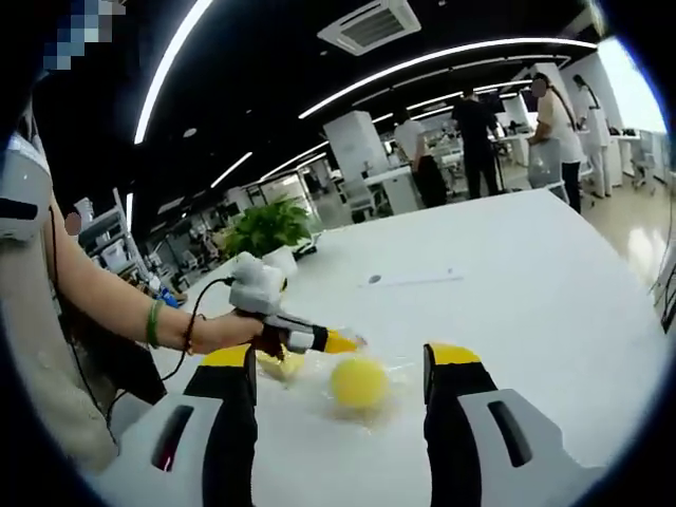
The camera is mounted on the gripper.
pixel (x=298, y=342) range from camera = 0.262 meters.
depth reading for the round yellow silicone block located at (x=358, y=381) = 0.282 meters.
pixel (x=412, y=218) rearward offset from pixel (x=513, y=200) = 0.294 meters.
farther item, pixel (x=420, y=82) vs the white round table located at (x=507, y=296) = Pixel (x=420, y=82).
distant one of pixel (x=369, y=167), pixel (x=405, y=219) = Pixel (x=369, y=167).
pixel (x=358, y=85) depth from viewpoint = 3.234 meters.
